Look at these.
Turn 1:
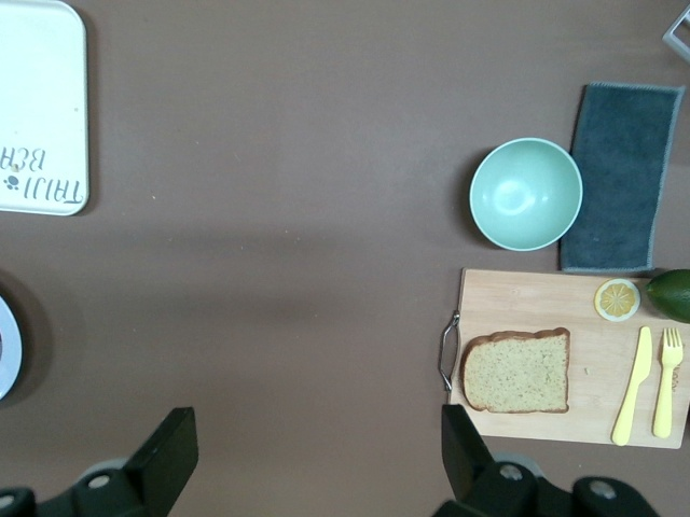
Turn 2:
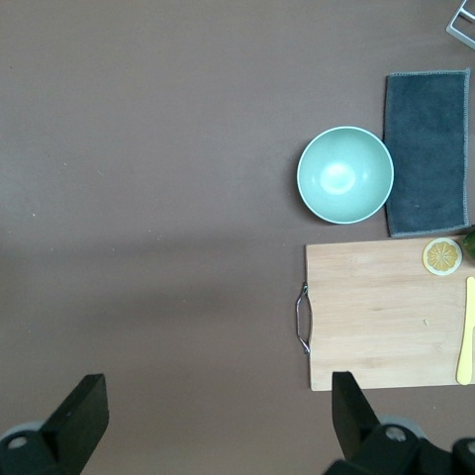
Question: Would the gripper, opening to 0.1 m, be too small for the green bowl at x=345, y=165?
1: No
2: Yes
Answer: 2

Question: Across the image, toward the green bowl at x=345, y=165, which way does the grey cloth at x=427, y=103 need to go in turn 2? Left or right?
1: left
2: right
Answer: 1

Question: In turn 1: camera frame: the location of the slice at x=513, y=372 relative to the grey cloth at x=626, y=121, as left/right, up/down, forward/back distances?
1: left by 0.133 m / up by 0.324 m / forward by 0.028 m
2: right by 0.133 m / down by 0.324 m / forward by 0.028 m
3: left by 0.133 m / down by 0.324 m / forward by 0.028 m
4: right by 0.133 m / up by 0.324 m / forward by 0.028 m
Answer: 3

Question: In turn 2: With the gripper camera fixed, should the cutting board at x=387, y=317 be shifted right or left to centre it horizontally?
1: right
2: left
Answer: 2

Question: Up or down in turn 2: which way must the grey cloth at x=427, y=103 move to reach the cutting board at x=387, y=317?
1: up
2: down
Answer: 2

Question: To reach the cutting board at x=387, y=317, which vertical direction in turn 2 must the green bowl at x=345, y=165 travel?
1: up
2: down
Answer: 2

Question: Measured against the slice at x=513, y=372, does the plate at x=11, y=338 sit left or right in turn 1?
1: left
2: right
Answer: 1

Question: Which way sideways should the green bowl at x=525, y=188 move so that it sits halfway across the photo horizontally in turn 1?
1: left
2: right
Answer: 1

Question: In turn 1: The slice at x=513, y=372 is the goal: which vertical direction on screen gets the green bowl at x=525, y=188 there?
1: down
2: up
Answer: 1

